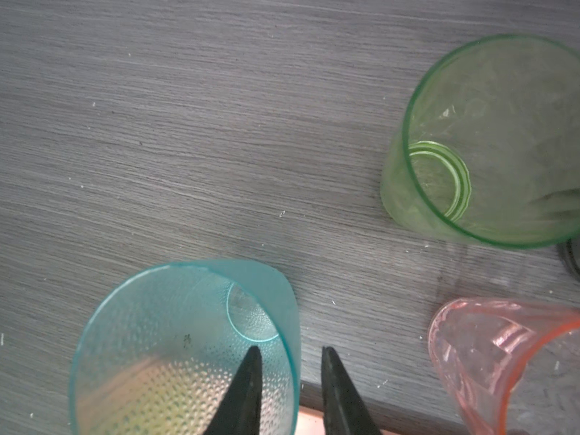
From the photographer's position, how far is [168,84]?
223 millimetres

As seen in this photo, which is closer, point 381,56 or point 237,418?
point 237,418

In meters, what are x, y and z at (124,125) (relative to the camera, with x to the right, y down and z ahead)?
(-0.150, -0.078, 0.225)

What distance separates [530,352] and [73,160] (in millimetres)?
337

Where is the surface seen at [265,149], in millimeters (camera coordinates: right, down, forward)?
(-21, -53, 204)

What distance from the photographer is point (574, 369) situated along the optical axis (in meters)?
0.16

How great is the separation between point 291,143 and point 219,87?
0.08 metres

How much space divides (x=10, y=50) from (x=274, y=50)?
0.27m

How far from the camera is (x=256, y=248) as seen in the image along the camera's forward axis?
196 millimetres

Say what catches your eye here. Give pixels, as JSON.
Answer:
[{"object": "pink glass", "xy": [489, 358]}, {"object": "teal glass", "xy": [185, 350]}, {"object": "green glass", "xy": [508, 139]}]

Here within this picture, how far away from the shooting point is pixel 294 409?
8.2 centimetres

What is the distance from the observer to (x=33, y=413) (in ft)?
0.68

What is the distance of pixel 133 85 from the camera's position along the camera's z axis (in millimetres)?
228

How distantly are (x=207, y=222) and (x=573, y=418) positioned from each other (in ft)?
0.95

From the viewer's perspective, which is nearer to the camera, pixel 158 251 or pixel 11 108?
pixel 158 251

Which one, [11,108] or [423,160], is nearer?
[423,160]

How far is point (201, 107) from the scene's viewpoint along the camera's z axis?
217 millimetres

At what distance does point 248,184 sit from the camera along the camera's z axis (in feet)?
0.67
